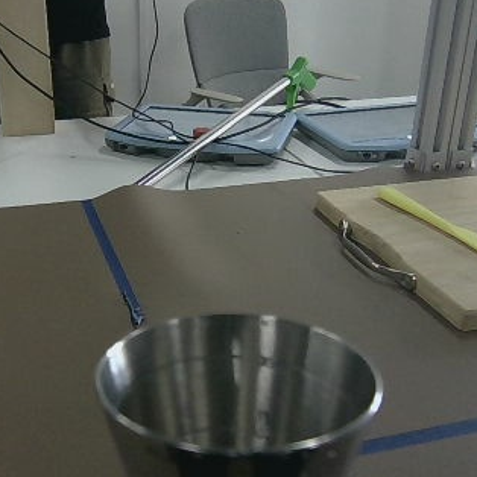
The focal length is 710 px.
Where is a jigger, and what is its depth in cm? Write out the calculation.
Location: (201, 453)
Edge pixels: (120, 456), (353, 456)
Apparent span = 353 - 120 = 233 px
Real span ≈ 6.0 cm
Distance from the camera = focal length * real span / apparent span = 710 * 6.0 / 233 = 18.3 cm
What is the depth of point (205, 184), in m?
1.044
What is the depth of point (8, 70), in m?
1.225
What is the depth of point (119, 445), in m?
0.189
